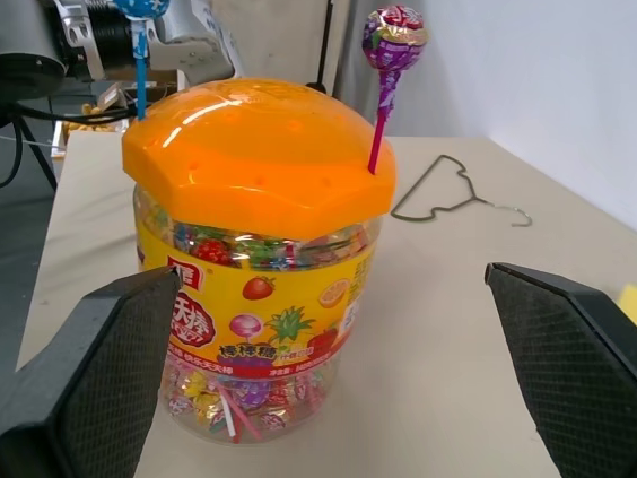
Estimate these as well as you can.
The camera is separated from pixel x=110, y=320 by 0.069 m.
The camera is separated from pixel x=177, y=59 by 0.346 m.
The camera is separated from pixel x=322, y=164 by 0.213 m.
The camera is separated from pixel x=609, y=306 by 0.073 m.
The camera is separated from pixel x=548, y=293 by 0.080 m.
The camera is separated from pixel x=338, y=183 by 0.212 m.
